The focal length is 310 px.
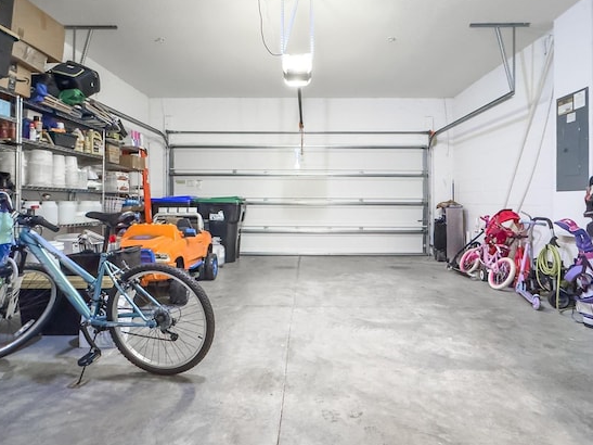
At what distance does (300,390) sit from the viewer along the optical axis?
159 centimetres

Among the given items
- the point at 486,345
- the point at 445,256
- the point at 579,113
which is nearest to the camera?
the point at 486,345

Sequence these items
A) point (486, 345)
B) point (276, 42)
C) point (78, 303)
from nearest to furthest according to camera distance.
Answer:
1. point (78, 303)
2. point (486, 345)
3. point (276, 42)

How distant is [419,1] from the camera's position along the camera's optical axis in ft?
9.25

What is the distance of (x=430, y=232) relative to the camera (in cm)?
574

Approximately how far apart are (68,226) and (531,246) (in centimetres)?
536

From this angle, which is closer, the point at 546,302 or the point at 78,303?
the point at 78,303

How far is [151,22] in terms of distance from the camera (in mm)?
3200

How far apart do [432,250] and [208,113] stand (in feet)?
15.8

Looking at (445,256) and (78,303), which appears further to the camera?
(445,256)

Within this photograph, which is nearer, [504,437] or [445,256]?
[504,437]

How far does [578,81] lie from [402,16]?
5.78 feet

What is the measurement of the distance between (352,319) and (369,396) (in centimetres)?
101

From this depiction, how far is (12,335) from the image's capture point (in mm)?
2063

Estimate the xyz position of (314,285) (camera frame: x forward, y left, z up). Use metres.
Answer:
(3.61, -0.21, -0.72)

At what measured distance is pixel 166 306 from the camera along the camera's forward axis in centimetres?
174

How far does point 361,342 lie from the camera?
2134mm

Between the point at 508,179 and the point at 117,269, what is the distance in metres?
4.62

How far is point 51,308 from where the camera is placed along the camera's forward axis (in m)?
2.02

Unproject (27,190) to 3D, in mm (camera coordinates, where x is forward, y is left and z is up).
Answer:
(3139, 2713, 329)

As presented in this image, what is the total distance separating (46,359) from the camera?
1870 millimetres

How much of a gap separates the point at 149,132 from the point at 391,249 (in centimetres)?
492

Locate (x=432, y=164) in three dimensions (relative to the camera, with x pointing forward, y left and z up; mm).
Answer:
(5697, -2515, 1085)
